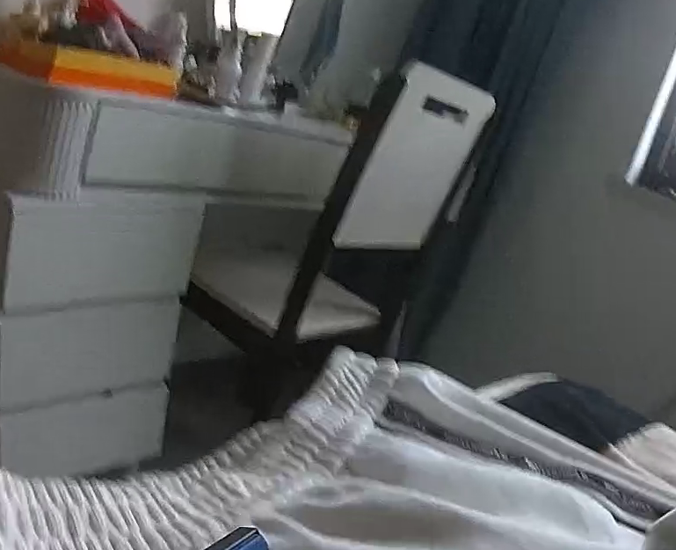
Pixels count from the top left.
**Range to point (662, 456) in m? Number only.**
0.50

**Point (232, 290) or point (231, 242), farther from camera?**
point (231, 242)

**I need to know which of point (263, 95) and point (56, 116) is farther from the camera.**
point (263, 95)

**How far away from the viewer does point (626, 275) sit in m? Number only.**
1.60

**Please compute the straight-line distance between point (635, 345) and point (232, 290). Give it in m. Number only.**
1.01

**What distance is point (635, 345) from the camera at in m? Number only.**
1.57

